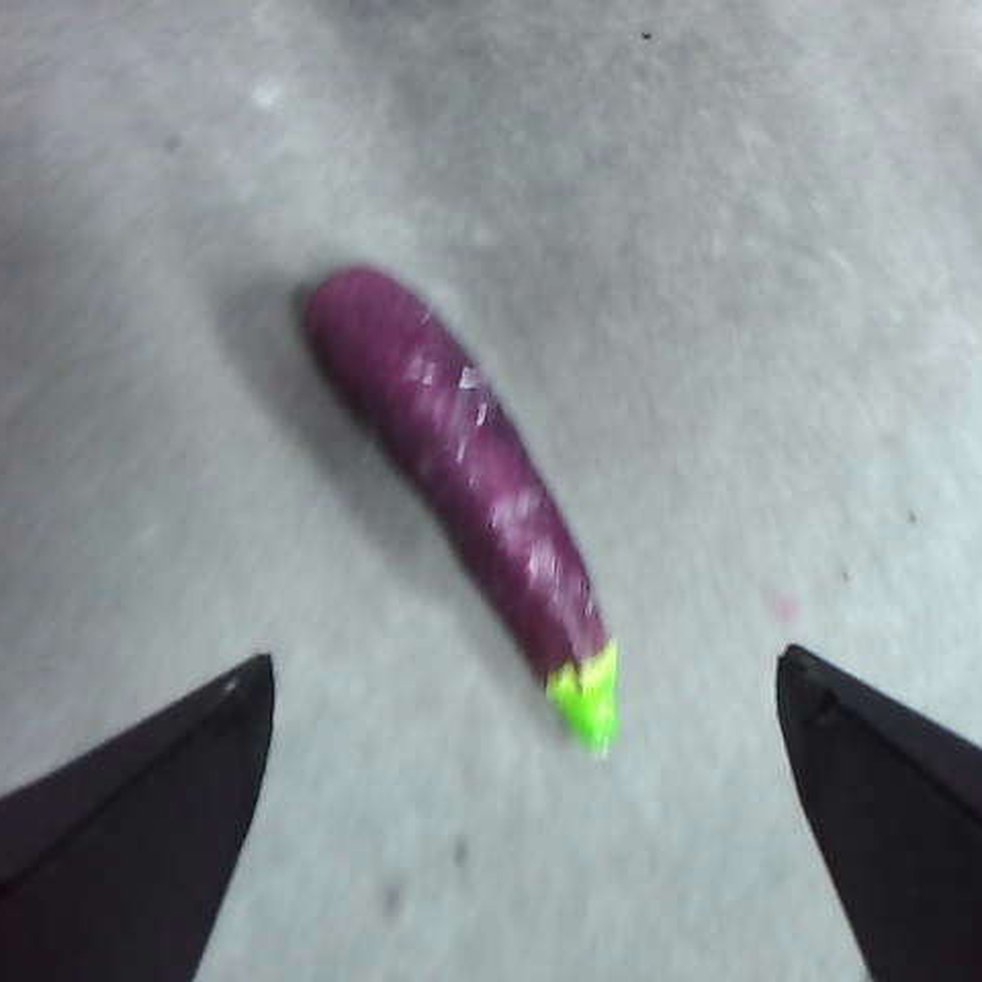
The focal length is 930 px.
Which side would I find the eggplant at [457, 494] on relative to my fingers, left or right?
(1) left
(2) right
(1)
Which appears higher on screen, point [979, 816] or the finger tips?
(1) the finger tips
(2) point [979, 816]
(1)
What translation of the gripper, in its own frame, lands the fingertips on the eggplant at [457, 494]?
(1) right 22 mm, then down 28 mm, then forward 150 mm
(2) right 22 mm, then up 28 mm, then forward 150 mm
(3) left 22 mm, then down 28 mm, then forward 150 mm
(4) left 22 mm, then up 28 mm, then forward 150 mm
(3)
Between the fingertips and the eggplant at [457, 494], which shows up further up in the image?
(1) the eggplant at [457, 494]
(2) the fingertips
(1)
